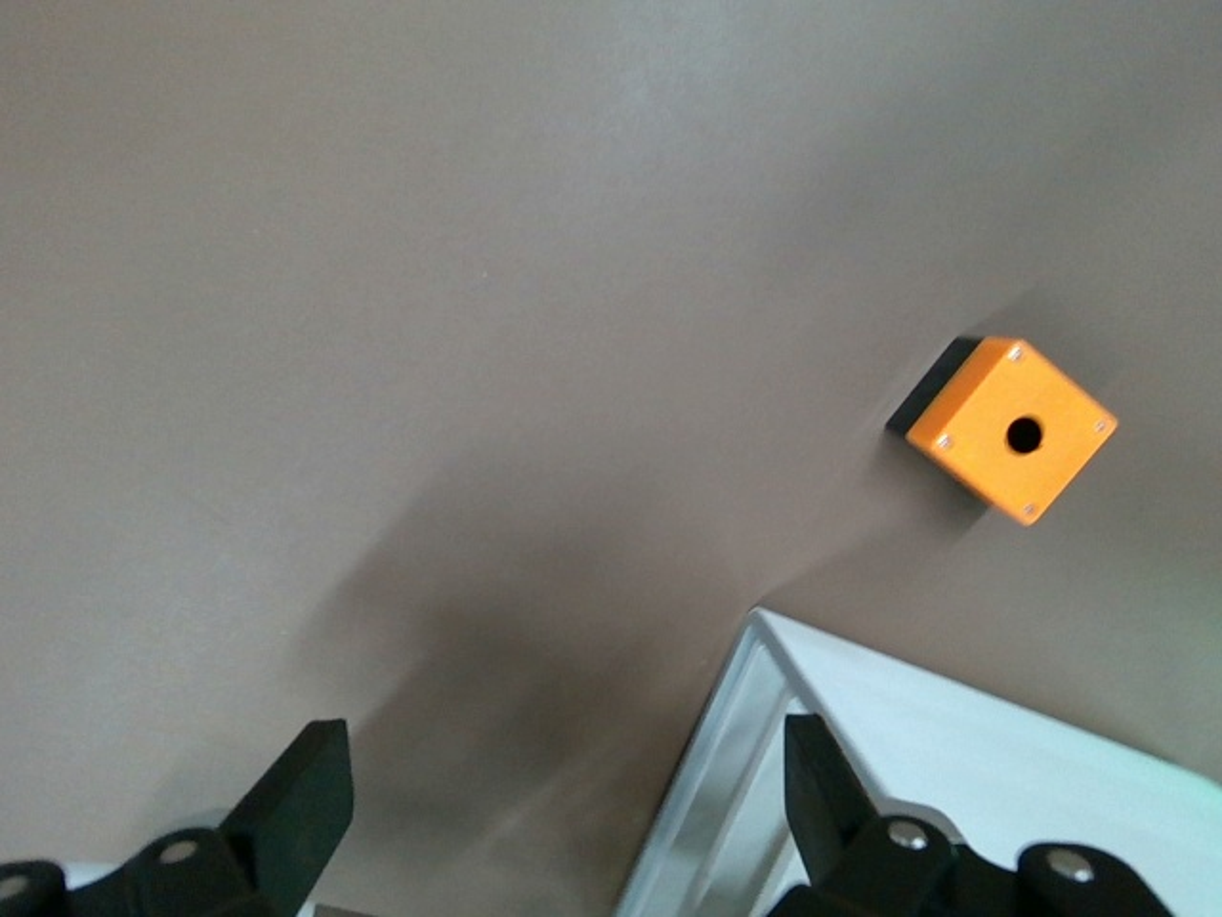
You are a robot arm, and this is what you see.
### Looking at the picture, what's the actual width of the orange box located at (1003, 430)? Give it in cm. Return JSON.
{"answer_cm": 8.5}

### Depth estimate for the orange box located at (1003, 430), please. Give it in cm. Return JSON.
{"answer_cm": 39.5}

